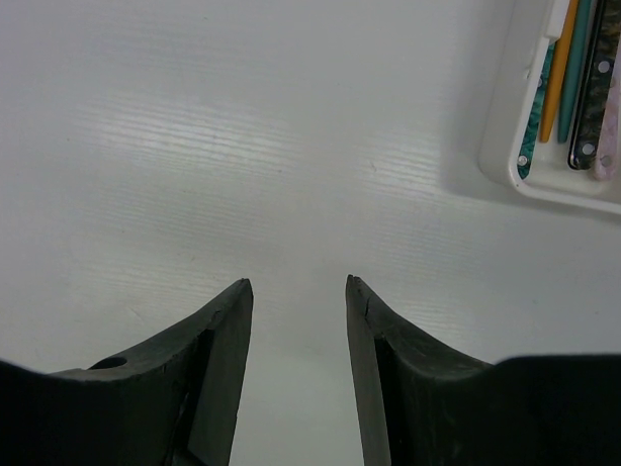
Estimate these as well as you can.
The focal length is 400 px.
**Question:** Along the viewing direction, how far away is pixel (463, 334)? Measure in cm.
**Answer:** 26.5

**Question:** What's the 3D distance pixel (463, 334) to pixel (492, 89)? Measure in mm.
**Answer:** 158

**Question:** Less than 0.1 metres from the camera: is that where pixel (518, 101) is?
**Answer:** no

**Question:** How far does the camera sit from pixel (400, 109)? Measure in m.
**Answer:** 0.247

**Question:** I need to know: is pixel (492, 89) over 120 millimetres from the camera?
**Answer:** yes

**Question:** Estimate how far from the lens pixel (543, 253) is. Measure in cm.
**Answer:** 25.6

